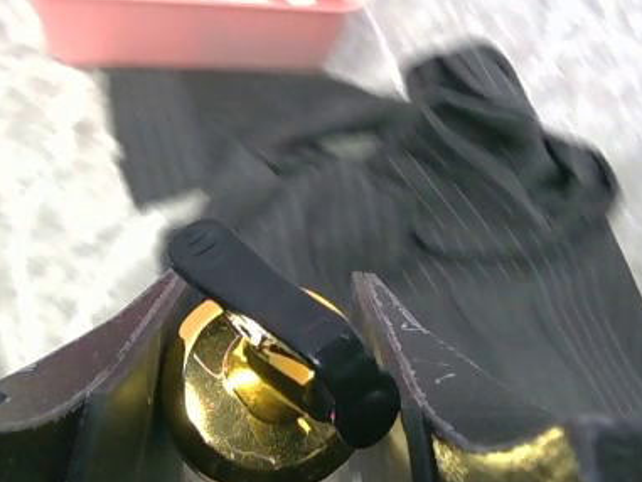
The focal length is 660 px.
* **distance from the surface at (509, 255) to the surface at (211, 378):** 339mm.
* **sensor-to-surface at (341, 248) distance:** 398mm.
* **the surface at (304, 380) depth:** 107mm.
